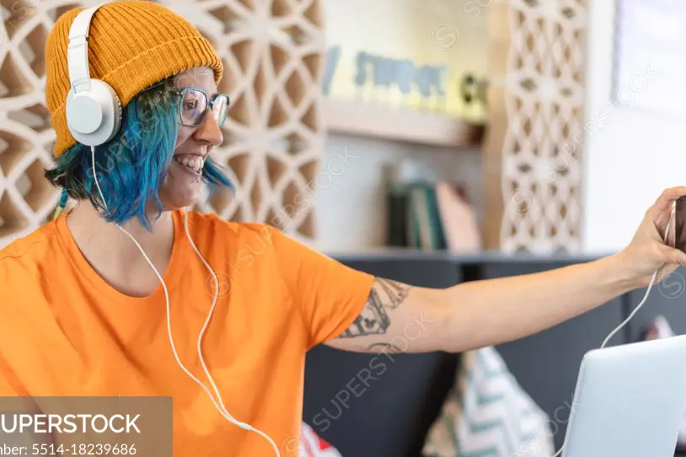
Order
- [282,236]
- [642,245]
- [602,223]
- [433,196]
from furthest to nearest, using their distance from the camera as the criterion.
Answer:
[602,223]
[433,196]
[282,236]
[642,245]

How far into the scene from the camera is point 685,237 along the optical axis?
3.51 ft

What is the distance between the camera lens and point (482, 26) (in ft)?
10.3

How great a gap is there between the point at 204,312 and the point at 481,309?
41 centimetres

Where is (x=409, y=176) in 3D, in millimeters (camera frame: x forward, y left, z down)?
(2764, -214, -165)

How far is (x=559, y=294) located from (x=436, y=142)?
5.19 feet

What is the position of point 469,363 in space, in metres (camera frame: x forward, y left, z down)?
(2.20, -0.32, 0.34)

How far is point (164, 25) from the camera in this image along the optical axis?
45.7 inches

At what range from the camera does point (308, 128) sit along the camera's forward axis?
85.8 inches

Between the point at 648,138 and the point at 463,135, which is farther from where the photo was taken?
the point at 648,138

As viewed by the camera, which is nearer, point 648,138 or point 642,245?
point 642,245

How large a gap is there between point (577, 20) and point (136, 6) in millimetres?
2281

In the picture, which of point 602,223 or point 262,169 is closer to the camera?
point 262,169

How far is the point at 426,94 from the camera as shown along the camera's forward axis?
278 centimetres

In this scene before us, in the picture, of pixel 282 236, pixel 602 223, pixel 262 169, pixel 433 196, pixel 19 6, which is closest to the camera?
pixel 282 236

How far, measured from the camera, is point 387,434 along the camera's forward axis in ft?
6.73

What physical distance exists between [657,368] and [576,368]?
1.76 m

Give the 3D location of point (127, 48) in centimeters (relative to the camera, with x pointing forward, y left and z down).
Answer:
(113, 28, -23)

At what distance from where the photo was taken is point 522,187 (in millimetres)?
2872

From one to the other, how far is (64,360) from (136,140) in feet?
0.98

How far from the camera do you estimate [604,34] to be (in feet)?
10.6

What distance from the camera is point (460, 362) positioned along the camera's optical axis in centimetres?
224

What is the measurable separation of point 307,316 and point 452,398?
3.15ft
